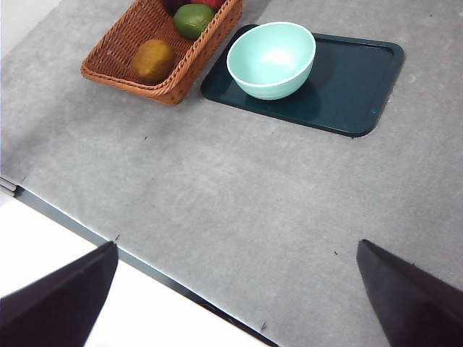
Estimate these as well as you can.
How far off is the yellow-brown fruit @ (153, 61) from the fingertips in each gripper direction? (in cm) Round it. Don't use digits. Left thirteen centimetres, then up five centimetres, then forward forty-two centimetres.
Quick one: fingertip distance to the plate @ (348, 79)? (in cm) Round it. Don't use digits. Forty centimetres.
